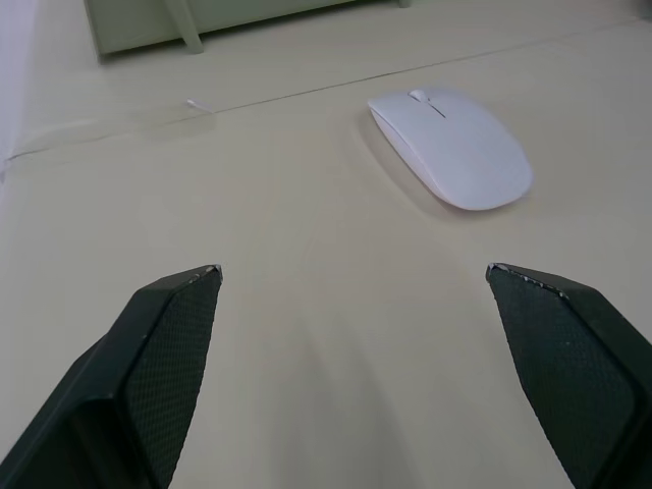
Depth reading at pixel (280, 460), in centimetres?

13.3

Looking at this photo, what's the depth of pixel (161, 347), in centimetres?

6.6

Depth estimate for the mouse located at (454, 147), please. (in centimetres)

23.6

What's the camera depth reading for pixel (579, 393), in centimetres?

6.7

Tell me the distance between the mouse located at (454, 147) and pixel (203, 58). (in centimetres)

23.9

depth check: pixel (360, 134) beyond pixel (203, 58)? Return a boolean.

False

